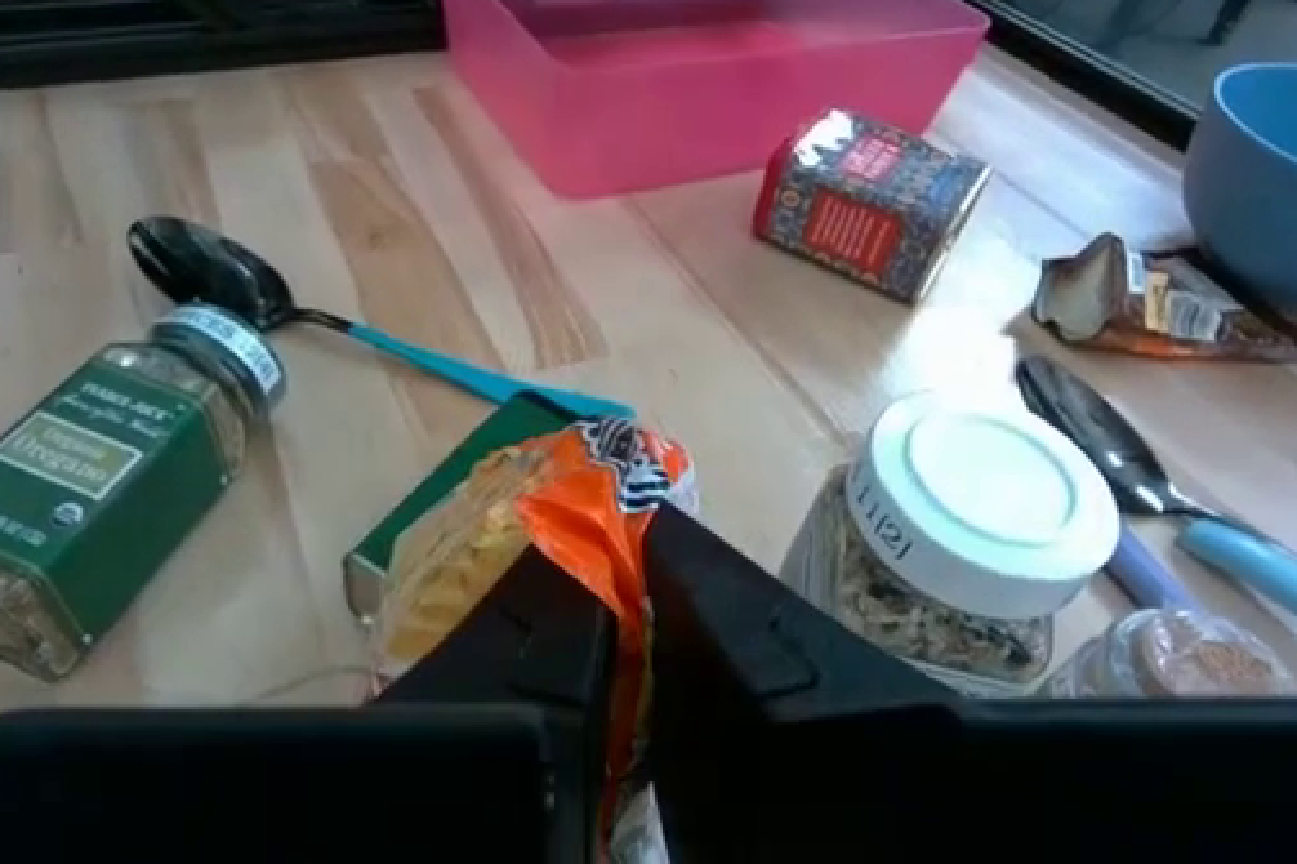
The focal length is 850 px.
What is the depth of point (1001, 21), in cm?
58.9
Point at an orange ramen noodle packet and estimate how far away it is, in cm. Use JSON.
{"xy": [1130, 300], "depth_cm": 33.6}
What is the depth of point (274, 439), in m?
0.28
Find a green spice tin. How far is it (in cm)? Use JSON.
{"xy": [24, 555], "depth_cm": 19.5}
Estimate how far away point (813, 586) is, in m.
0.17
